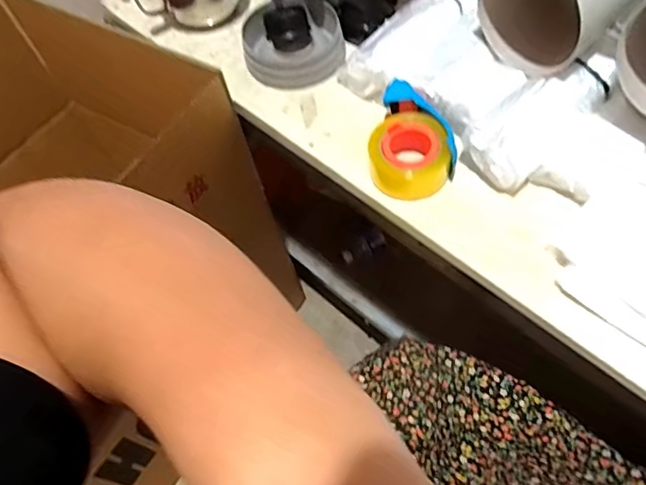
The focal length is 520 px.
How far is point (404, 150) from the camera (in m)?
0.657
